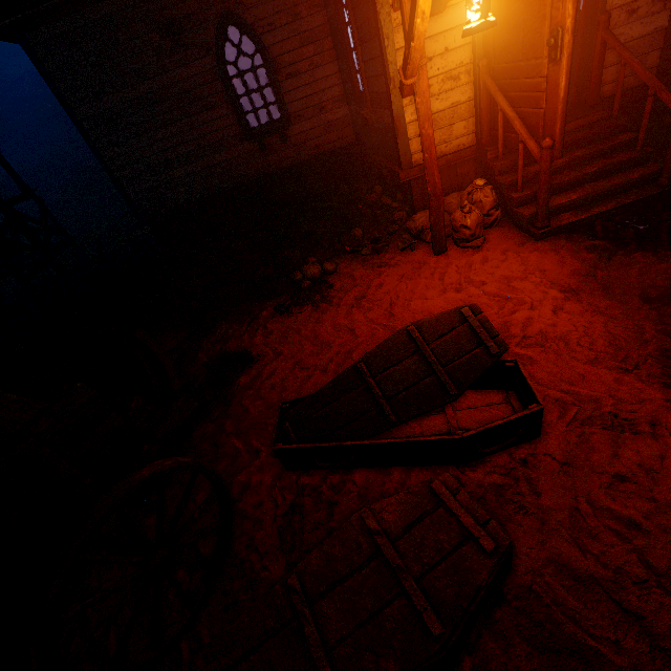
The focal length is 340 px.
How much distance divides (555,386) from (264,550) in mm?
2587

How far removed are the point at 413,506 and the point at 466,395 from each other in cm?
124

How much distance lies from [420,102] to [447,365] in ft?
10.1

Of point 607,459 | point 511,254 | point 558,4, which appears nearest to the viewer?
point 607,459

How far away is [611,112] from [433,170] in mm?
2954

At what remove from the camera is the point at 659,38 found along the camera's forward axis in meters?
4.72

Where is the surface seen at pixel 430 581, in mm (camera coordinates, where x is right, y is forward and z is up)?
(472, 1669, -1223)

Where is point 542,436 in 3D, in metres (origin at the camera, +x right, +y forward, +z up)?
(1.52, 2.46, -0.74)

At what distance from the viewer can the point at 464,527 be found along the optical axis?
5.91 feet

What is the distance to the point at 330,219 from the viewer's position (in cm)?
724

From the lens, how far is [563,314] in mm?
3279

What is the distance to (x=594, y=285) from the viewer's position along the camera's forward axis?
3.46 metres

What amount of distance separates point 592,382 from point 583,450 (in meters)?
0.65

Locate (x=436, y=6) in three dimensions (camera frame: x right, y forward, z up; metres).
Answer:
(1.26, 4.18, 4.09)

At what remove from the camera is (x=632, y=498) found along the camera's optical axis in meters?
2.02

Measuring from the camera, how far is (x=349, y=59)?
6309mm

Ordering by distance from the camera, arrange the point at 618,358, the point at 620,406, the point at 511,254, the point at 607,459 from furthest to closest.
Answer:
the point at 511,254 → the point at 618,358 → the point at 620,406 → the point at 607,459

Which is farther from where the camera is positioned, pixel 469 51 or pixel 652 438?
pixel 469 51

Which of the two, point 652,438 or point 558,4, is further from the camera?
point 558,4

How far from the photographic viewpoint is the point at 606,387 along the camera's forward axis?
8.52 feet

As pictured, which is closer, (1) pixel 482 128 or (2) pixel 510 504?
(2) pixel 510 504

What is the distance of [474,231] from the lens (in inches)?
179

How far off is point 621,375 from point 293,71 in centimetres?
853
